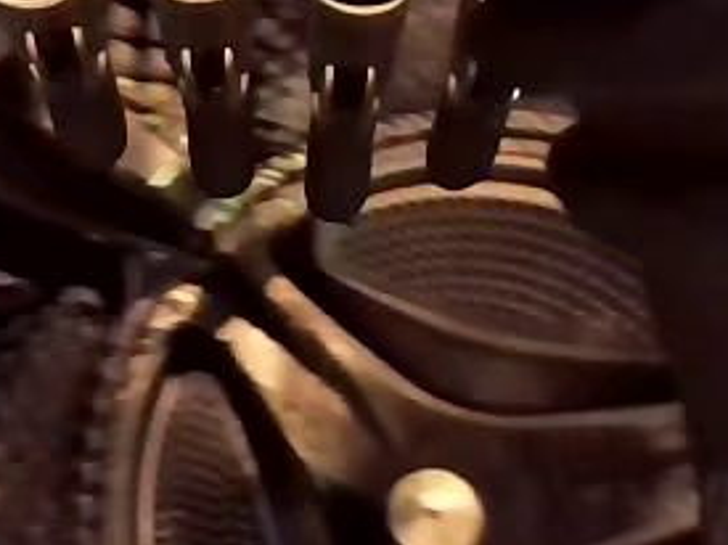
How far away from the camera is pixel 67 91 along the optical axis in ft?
0.460

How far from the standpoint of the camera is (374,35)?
0.124 metres

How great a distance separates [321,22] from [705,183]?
0.253 ft

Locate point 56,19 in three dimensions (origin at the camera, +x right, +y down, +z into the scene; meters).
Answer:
(-0.046, -0.038, 0.122)

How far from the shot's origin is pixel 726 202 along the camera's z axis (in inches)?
2.47

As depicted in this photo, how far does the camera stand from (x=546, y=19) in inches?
2.60

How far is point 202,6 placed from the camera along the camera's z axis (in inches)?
4.88

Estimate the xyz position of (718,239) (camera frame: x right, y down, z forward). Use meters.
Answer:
(0.029, -0.003, 0.065)

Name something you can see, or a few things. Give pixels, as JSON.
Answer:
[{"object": "drum", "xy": [401, 509]}]

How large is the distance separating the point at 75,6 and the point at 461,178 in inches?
3.23

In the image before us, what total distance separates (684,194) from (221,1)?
82 mm

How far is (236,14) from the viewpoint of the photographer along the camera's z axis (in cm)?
12.8

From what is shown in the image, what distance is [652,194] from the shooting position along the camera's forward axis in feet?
0.223

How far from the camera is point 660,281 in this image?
72mm
